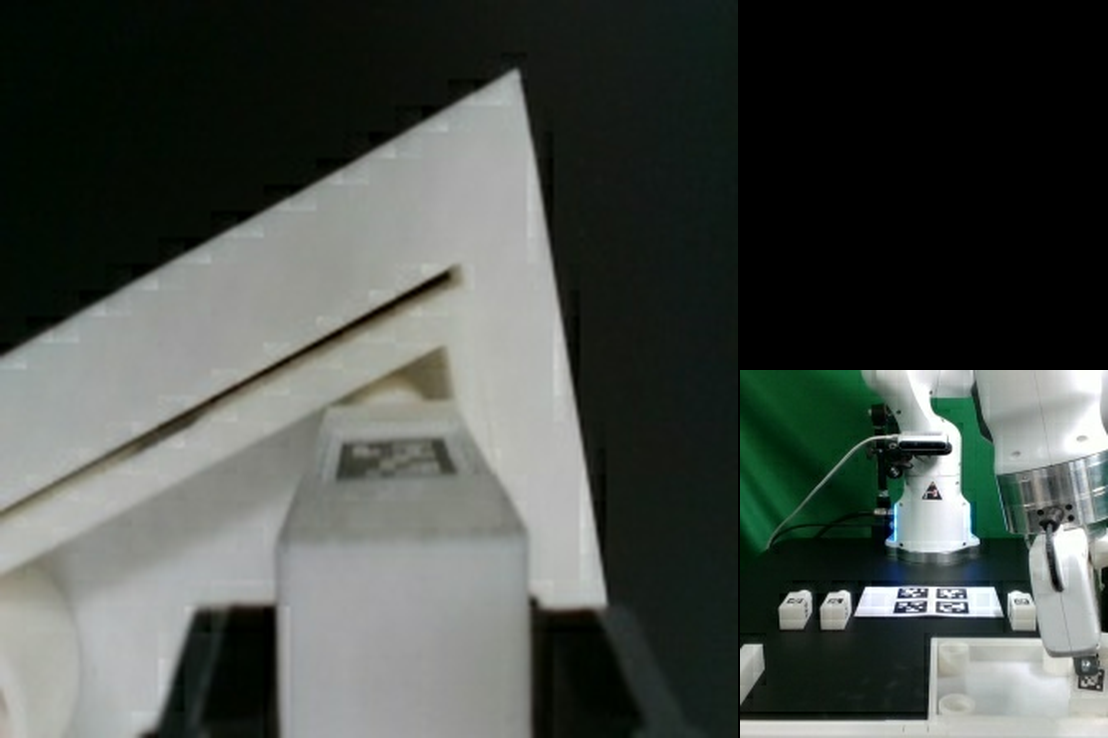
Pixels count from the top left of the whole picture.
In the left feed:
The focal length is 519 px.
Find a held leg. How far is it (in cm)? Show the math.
Position in the image: (402, 545)
Endpoints: (277, 568), (525, 568)
Size in the image = 525 - 277 = 248 px
True size ~ 2.9 cm
Depth = focal length * true size / size in the image = 519 * 2.9 / 248 = 6.1 cm
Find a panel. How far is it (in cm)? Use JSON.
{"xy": [298, 330], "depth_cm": 12.2}
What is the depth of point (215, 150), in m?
0.148
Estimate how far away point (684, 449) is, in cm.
15.0
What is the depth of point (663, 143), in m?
0.146
